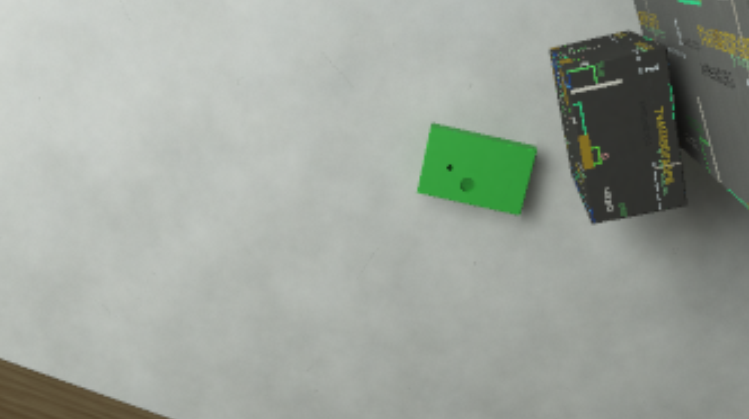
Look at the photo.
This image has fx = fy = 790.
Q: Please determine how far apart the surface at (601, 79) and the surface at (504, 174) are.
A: 124 mm
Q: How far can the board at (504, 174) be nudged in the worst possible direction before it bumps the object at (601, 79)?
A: 18 mm
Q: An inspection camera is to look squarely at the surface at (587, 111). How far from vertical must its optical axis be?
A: 1 degree
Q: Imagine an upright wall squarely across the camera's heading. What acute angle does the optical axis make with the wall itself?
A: 18 degrees
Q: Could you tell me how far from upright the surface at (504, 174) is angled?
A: 90 degrees
